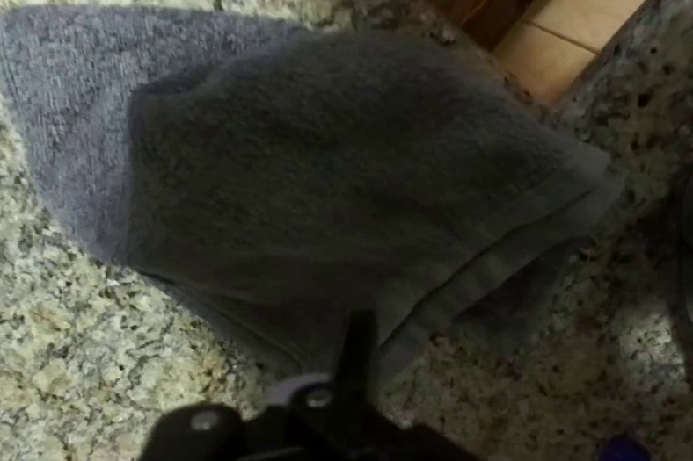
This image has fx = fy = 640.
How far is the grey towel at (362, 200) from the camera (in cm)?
33.6
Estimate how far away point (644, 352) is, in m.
0.440
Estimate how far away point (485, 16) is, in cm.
112.8
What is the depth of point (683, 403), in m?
0.458
